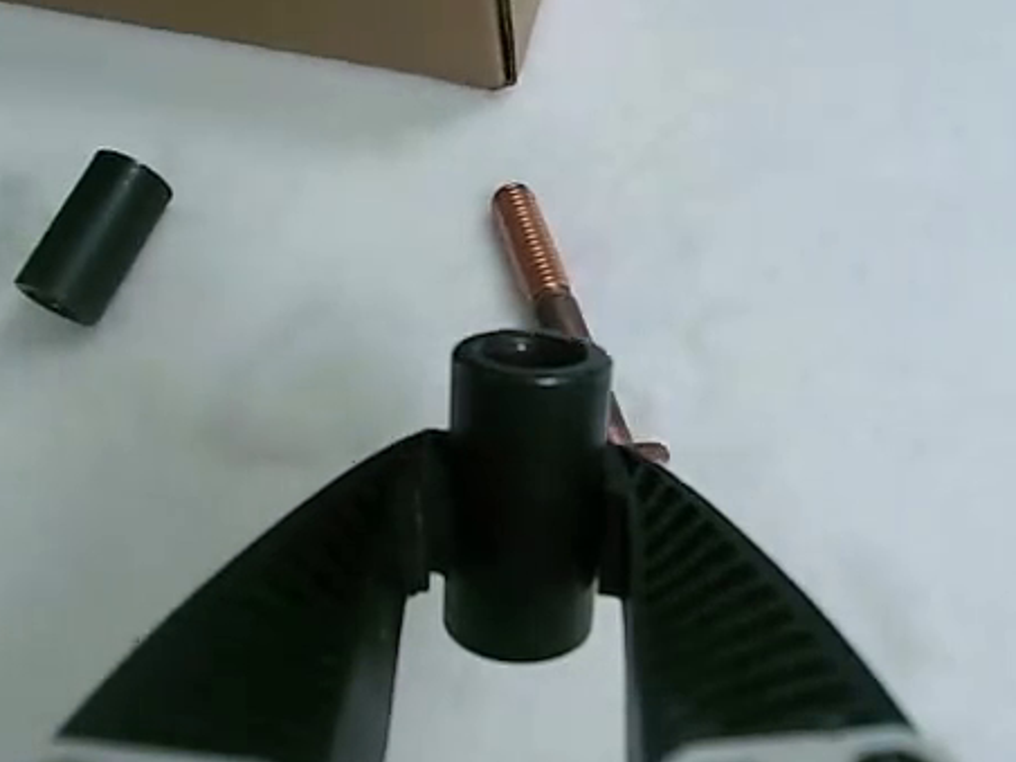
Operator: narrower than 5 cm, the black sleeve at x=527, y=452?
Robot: yes
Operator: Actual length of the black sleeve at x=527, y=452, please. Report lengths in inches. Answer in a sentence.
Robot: In the real world, the longest dimension of the black sleeve at x=527, y=452 is about 1.7 in.
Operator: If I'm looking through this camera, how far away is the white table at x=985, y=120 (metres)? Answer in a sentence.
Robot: The white table at x=985, y=120 lies at roughly 0.229 m from the camera.
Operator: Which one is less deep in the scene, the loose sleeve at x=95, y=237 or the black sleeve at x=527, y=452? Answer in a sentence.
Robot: In this photo, of the loose sleeve at x=95, y=237 and the black sleeve at x=527, y=452, the one closer to the camera is the black sleeve.
